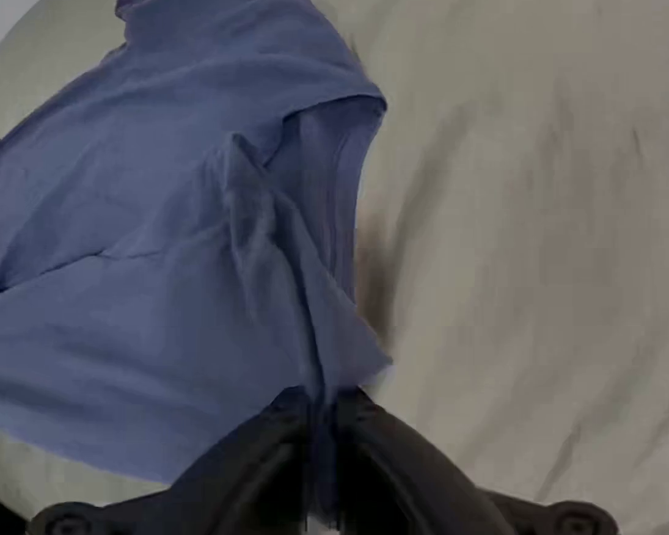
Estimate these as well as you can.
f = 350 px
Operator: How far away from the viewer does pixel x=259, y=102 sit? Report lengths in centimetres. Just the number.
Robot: 20.2
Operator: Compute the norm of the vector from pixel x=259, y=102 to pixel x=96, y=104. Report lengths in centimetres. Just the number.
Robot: 16.1
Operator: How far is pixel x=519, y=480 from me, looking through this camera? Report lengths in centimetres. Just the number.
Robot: 13.6
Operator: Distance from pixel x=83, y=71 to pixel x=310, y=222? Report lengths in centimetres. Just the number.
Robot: 36.1
